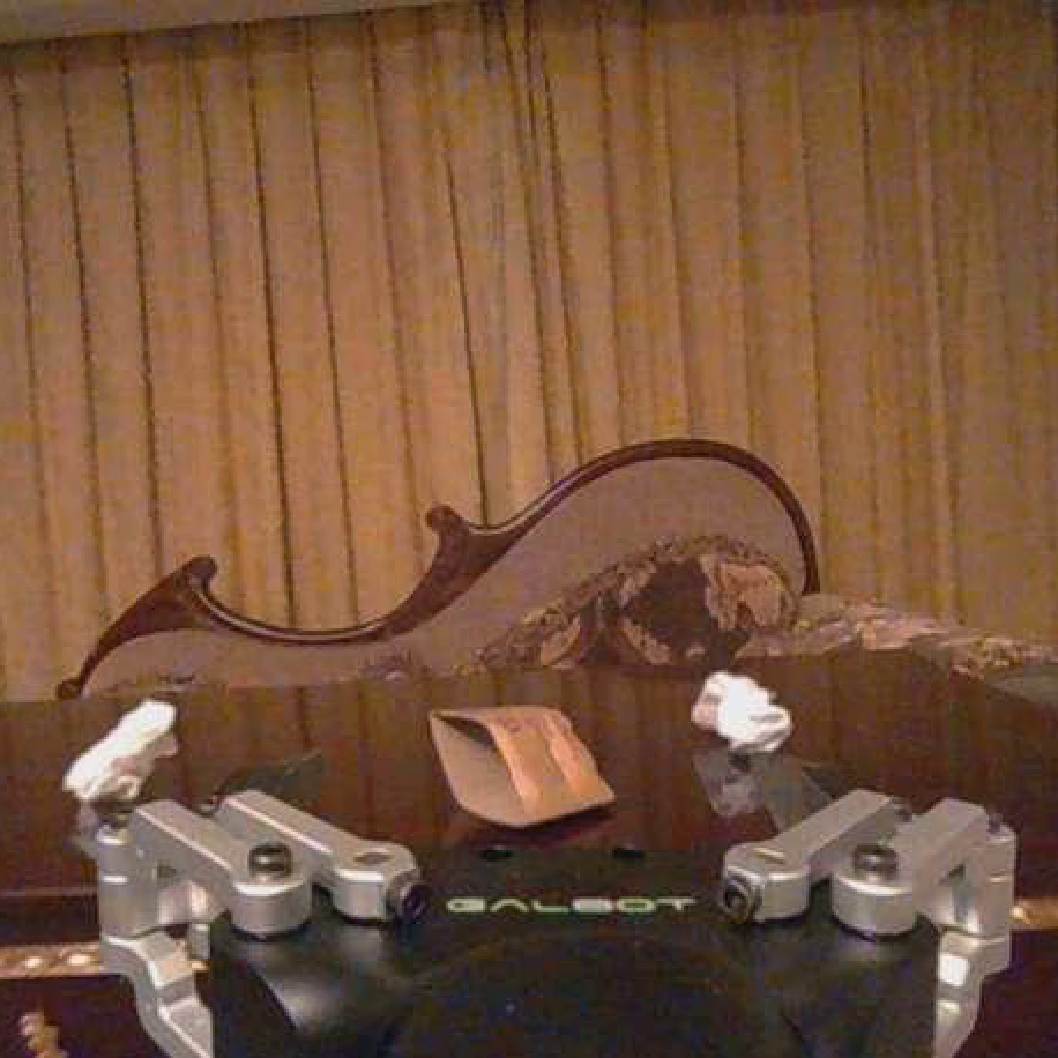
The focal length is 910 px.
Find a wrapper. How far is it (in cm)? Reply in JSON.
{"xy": [518, 765], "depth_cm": 43.6}
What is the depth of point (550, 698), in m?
0.709
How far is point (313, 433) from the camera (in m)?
2.543
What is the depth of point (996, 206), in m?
2.463
